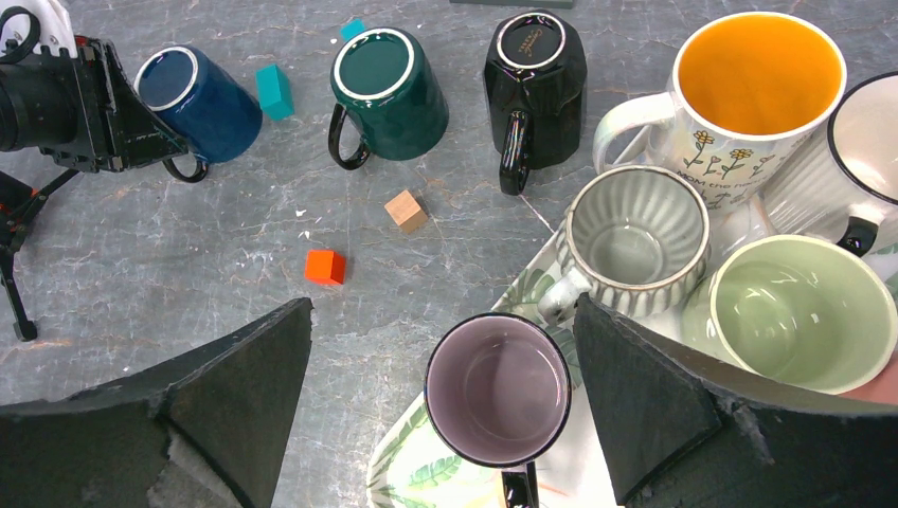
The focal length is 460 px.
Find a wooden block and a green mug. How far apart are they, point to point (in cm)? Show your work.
Wooden block: at (403, 209), depth ≈ 39.6 cm
Green mug: at (384, 85), depth ≈ 36.3 cm
Difference across the image ≈ 9.6 cm
Depth difference = 39.6 - 36.3 = 3.3 cm
Straight-line distance = sqrt(difference across the image^2 + depth difference^2) = sqrt(9.6^2 + 3.3^2) = 10.2 cm
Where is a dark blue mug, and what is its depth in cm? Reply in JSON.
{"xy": [185, 87], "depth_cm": 40.9}
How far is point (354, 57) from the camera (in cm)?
37.8
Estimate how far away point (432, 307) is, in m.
0.391
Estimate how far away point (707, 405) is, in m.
0.073
